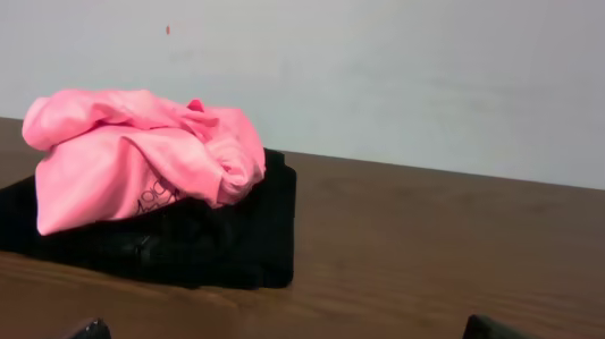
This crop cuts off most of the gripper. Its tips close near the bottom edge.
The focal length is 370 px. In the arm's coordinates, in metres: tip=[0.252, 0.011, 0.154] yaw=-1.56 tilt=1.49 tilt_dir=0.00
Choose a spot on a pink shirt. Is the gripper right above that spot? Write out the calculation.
Pink shirt: at (141, 153)
Going straight down, the gripper lands: below the image
Error right in the image: about -0.101 m
Error up in the image: about 0.197 m
Image right, in the arm's axes = (cos(yaw), sin(yaw)) = (cos(-1.56), sin(-1.56)) = (0.011, -1.000)
Image up, in the arm's axes = (-sin(yaw), cos(yaw)) = (1.000, 0.011)
Move = error right * image right + error up * image up = -0.101 * (0.011, -1.000) + 0.197 * (1.000, 0.011) = (0.196, 0.103) m
Goal = tip + move = (0.252, 0.011) + (0.196, 0.103) = (0.448, 0.114) m
Length of the move = sqrt(0.196^2 + 0.103^2) = 0.221 m
Lined up (within 0.02 m)? 0.221 >= 0.02, so no
